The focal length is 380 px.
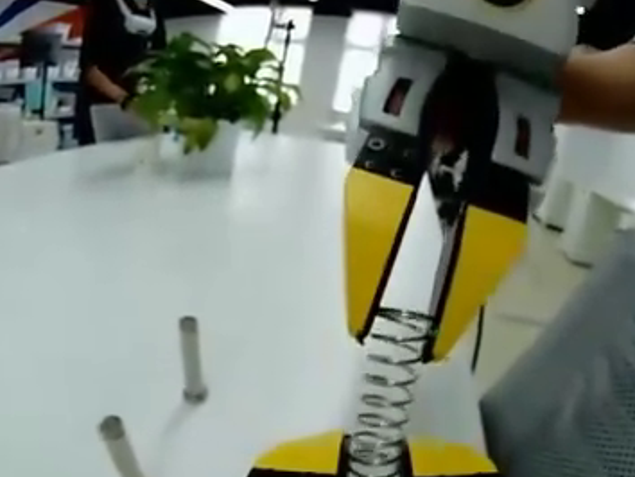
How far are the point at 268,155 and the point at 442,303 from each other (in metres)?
1.182

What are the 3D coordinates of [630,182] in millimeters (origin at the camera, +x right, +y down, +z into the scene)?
(2990, -604, 2742)

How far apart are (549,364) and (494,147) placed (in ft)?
0.550

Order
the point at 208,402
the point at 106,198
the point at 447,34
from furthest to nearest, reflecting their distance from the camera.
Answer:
the point at 106,198
the point at 208,402
the point at 447,34

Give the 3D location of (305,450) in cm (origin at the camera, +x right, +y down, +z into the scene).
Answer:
(-0.5, 5.7, 9.1)

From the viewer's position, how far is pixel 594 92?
0.742 ft

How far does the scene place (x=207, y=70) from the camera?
75.3 cm

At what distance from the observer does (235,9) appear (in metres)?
4.549

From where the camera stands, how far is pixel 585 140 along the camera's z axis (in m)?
3.311

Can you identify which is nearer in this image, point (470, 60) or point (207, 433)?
point (470, 60)

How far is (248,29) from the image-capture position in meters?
4.564

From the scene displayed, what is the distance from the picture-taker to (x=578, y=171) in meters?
3.389

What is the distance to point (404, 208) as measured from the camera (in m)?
0.106

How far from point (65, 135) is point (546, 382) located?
4.142 metres

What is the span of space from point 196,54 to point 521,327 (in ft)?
6.310

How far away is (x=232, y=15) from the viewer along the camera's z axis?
14.915 ft

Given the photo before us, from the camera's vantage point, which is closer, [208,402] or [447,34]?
[447,34]

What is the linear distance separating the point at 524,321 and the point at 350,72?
12.038ft

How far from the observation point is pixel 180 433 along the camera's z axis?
19.3 cm

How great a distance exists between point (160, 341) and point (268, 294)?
0.396 feet

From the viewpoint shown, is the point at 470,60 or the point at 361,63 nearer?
the point at 470,60

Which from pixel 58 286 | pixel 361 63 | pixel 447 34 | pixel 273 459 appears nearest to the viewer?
pixel 273 459

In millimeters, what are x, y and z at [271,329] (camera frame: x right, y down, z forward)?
(-39, 74, 308)
